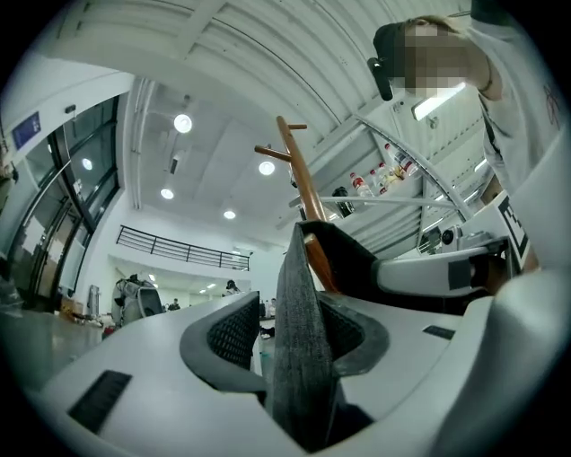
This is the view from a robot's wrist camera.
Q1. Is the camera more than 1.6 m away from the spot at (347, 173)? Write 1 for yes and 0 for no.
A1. 0

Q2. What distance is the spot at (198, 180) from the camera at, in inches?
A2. About 157.7 in

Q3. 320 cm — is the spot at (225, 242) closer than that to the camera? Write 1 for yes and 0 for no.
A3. 0

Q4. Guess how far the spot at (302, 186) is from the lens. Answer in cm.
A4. About 23.6 cm

